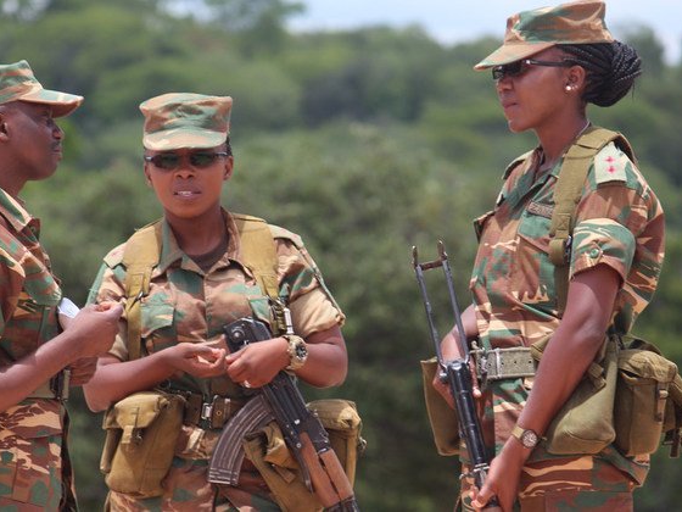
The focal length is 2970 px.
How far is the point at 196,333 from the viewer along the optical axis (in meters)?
12.5

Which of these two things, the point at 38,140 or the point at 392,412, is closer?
the point at 38,140

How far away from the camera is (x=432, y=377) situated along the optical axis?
41.5 ft

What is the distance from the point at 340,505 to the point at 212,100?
183cm

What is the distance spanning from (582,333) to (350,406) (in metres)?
1.77

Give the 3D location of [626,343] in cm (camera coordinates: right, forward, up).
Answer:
(114, 1190, -35)

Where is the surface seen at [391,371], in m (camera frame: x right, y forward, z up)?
(1.28, 75.03, -2.91)

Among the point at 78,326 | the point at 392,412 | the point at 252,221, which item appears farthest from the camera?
the point at 392,412

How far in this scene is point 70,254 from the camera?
63.2m

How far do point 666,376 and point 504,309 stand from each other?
38.5 inches

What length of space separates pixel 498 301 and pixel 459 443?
2.59 feet

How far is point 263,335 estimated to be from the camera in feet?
40.4

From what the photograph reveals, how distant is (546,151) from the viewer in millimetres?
12524

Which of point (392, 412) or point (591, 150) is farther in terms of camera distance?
point (392, 412)

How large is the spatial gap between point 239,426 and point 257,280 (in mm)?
696

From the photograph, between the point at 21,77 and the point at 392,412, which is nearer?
the point at 21,77

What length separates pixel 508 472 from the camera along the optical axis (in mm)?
11645

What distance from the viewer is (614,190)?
11652 mm

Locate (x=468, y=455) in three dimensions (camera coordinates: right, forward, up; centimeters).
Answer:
(52, 1214, -81)

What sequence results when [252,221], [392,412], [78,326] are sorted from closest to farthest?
[78,326] → [252,221] → [392,412]

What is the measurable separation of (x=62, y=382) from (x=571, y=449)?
1.99 meters

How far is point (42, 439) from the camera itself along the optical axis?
37.1 feet

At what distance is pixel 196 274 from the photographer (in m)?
12.8
